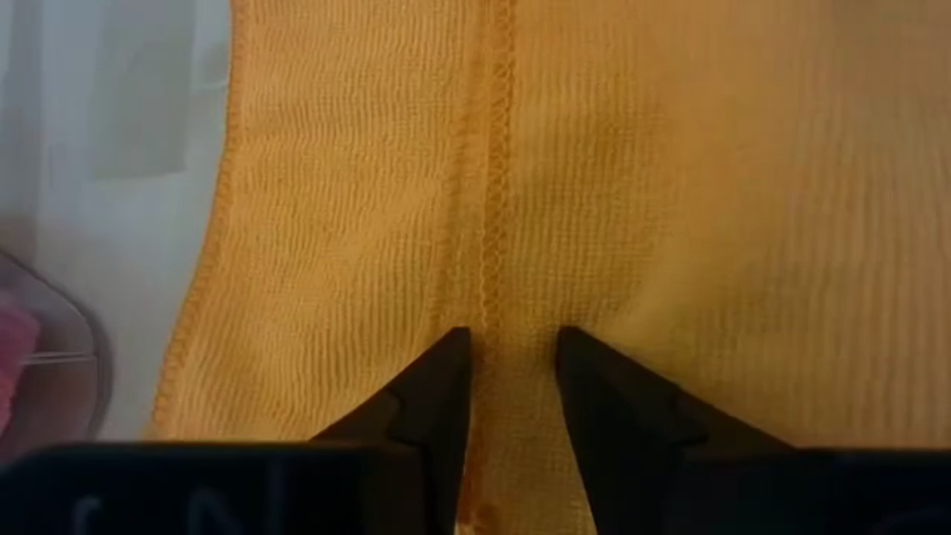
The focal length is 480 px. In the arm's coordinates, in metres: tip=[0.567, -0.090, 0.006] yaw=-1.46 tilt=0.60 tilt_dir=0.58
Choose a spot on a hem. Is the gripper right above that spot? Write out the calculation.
Hem: pixel (492, 302)
Going straight down, the gripper lands at: (523, 355)
Gap right in the picture ≈ -0.007 m
Gap up in the picture ≈ 0.013 m
Picture right, in the arm's axes = (cos(yaw), sin(yaw)) = (cos(-1.46), sin(-1.46)) = (0.111, -0.994)
Picture up, in the arm's axes = (-sin(yaw), cos(yaw)) = (0.994, 0.111)
Move = gap right · picture right + gap up · picture up = -0.007 · (0.111, -0.994) + 0.013 · (0.994, 0.111) = (0.012, 0.008) m
Goal = tip + move = (0.567, -0.090) + (0.012, 0.008) = (0.579, -0.082) m
Length of the move = √(0.012² + 0.008²) = 0.014 m
Lined up (within 0.02 m)? 0.014 < 0.02, so yes
